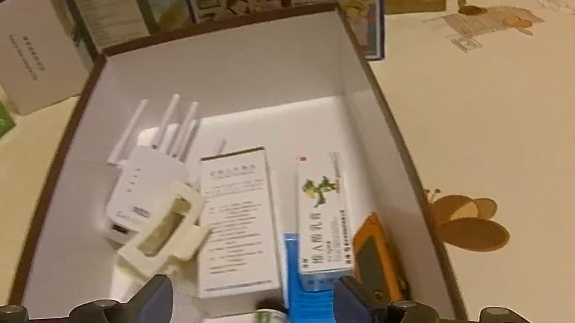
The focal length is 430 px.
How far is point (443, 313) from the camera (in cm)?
19.4
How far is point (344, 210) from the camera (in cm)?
32.4
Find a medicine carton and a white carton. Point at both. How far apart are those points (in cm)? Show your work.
Medicine carton: at (322, 214), depth ≈ 32.4 cm
White carton: at (237, 224), depth ≈ 32.8 cm
Difference across the image ≈ 6.6 cm
Depth difference = 32.8 - 32.4 = 0.4 cm
Distance = sqrt(difference across the image^2 + depth difference^2) = sqrt(6.6^2 + 0.4^2) = 6.6 cm
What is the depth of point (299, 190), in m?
0.348
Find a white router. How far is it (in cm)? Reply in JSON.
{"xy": [139, 186], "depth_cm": 36.0}
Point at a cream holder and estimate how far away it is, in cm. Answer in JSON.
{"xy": [166, 228], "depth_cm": 32.2}
